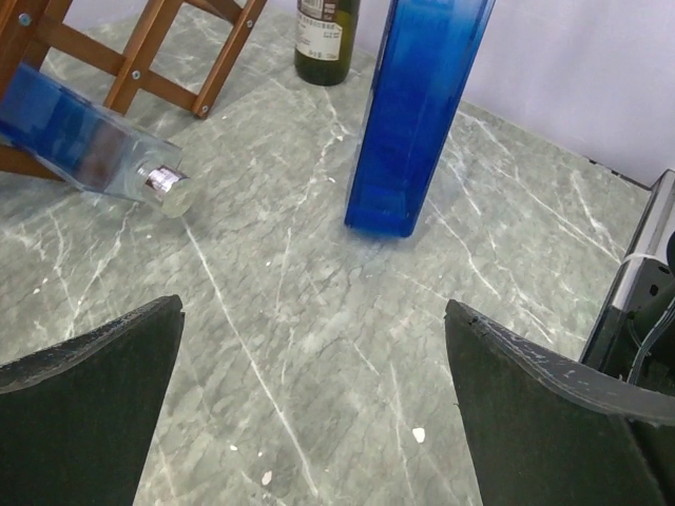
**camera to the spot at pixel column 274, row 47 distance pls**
0.643 m

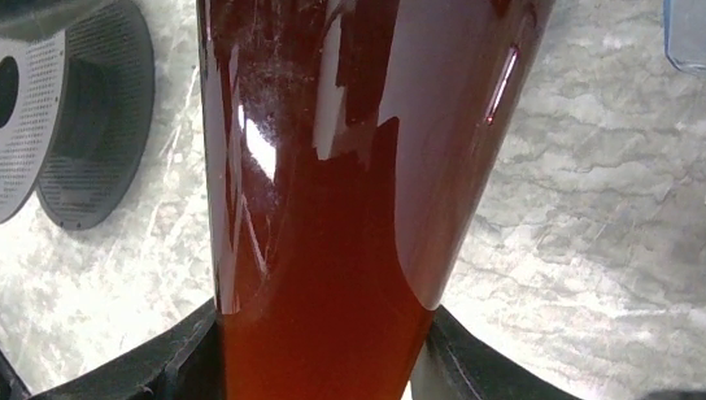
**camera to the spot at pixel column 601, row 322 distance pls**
0.211 m

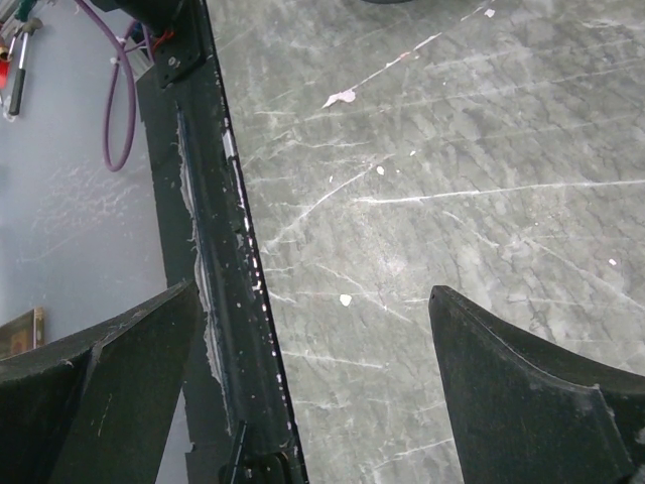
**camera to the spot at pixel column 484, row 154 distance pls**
0.309 m

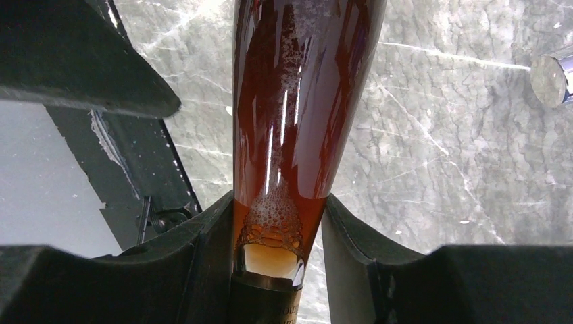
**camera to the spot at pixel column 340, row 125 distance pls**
0.114 m

